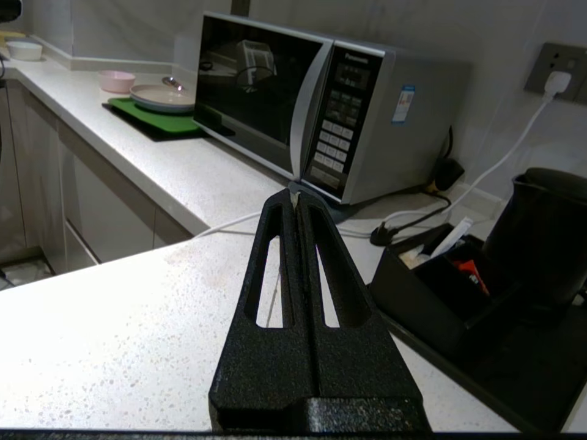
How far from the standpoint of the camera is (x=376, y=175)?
0.747m

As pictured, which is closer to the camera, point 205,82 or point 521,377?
point 521,377

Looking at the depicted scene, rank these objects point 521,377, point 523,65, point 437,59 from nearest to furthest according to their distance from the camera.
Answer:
point 521,377 → point 437,59 → point 523,65

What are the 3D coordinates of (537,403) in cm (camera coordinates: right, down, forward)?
(25.2, 19.1, 43.0)

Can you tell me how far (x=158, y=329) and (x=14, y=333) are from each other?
0.136 m

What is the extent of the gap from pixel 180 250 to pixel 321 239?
464 mm

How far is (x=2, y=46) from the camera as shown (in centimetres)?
139.6

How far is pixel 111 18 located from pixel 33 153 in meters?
0.550

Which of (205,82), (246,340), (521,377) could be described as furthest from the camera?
(205,82)

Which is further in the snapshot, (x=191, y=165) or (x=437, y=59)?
(x=191, y=165)

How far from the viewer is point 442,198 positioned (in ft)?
2.963

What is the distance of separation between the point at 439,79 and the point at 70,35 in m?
1.205

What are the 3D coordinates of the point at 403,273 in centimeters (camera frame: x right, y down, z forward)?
(12.4, 6.0, 46.2)

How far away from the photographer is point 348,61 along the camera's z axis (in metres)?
0.640

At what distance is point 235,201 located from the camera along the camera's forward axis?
70.7cm

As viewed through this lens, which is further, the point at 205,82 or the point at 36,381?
the point at 205,82

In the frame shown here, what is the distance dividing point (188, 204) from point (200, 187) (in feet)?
0.243

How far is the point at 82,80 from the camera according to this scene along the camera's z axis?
48.64 inches

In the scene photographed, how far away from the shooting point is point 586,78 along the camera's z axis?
740 millimetres

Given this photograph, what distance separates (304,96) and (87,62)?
1041 millimetres

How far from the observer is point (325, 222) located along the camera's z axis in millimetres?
111

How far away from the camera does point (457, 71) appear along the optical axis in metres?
0.793

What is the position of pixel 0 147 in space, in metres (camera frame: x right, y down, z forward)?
(-1.035, -0.258, 1.327)
